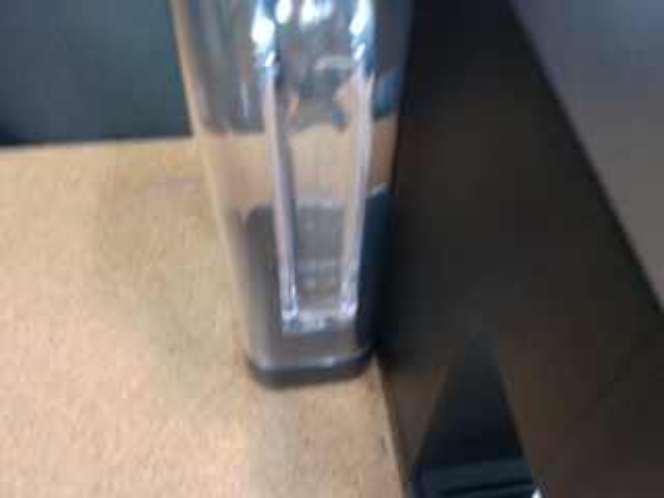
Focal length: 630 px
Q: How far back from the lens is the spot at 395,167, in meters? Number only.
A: 0.260
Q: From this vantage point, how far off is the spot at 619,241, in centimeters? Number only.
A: 11.1
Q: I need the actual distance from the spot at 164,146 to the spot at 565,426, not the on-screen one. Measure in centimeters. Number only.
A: 41.3
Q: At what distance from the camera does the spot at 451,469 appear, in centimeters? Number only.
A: 32.5
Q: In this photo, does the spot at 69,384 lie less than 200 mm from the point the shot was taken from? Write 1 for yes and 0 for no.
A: 0
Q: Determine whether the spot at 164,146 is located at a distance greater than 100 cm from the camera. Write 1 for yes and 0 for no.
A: 0
